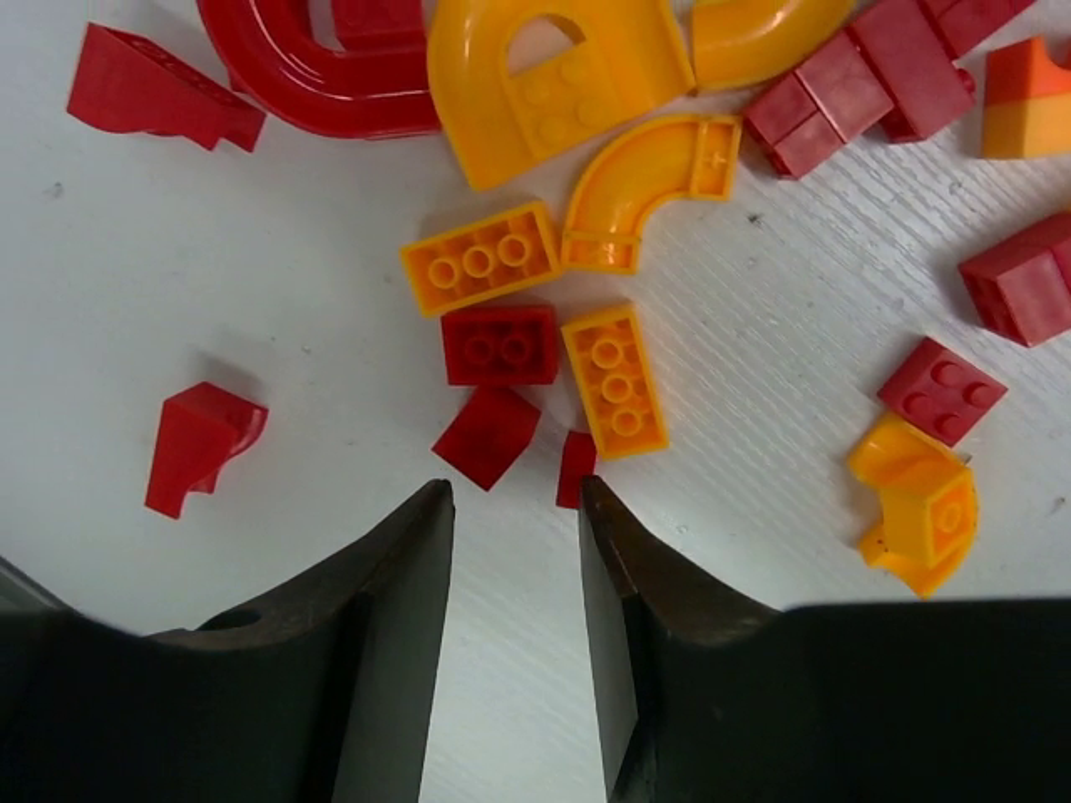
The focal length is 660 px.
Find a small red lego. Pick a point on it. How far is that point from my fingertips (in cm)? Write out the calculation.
Where the fingertips would meet: pixel (515, 491), depth ≈ 14.9 cm
Small red lego: pixel (939, 392), depth ≈ 13.3 cm
Forward = object depth - fingertip depth = 13.3 - 14.9 = -1.6 cm
Right of the fingertips ≈ 8.6 cm
Down from the fingertips ≈ -2.2 cm
Distance = √(forward² + right² + down²) = √((-1.6)² + 8.6² + (-2.2)²) = 9.0 cm
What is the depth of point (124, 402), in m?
0.175
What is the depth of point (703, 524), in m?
0.160
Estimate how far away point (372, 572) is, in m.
0.091
